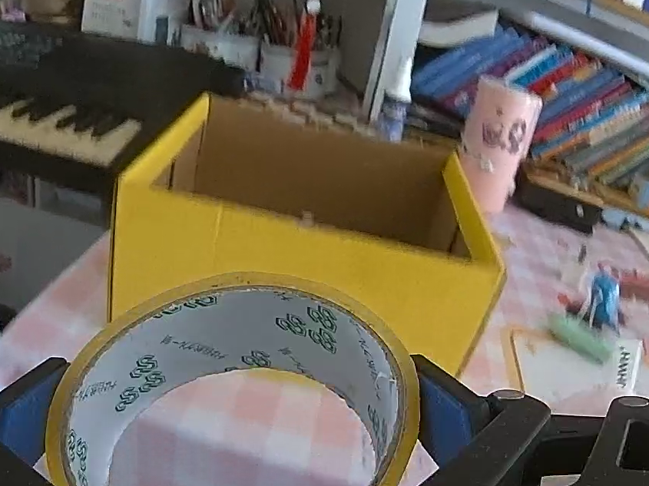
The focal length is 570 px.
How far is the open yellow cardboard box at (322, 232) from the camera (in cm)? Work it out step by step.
Real span: about 24.2 cm
Endpoints: (114, 200), (502, 261)
Span in the image = sqrt((502 - 114)^2 + (261 - 200)^2) = 393 px
Depth = focal length * real span / span in the image = 570 * 24.2 / 393 = 35.1 cm
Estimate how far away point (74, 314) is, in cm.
40.1
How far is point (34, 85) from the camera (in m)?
0.75
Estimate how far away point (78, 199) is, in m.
1.13
